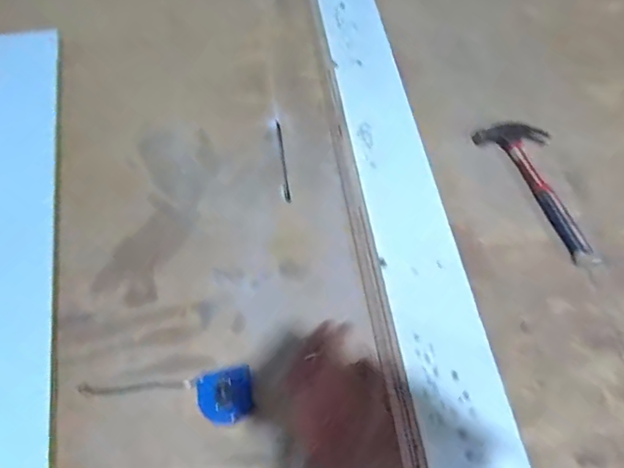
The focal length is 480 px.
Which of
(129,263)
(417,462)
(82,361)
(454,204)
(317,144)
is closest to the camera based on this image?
(417,462)

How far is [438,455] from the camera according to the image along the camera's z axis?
1.852ft

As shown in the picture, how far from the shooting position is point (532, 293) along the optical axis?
67.7 centimetres

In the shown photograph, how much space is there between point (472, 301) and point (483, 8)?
0.746 meters

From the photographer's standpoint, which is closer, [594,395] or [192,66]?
[594,395]

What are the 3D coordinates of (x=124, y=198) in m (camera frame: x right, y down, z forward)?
(-0.278, -0.053, 0.710)

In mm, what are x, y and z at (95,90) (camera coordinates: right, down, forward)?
(-406, -268, 893)

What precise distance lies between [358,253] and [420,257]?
3.50 inches

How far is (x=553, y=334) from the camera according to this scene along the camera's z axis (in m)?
0.649

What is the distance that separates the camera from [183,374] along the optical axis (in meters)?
0.611

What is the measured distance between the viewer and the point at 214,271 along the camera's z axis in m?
0.687

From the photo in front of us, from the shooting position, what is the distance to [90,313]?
64.1cm

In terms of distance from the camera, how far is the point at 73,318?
0.636 metres

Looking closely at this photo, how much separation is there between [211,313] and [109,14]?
64.9cm

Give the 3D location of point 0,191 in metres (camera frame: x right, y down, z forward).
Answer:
(-0.537, -0.073, 0.823)

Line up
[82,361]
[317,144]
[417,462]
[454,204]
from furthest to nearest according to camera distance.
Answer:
[317,144]
[454,204]
[82,361]
[417,462]

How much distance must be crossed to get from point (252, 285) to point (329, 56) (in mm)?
476

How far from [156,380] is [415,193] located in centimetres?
45.8

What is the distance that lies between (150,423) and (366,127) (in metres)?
0.553

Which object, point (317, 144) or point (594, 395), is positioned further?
point (317, 144)

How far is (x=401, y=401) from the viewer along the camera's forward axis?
0.557 meters

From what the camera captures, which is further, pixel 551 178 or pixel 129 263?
pixel 551 178

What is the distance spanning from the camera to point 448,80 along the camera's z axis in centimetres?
88.4
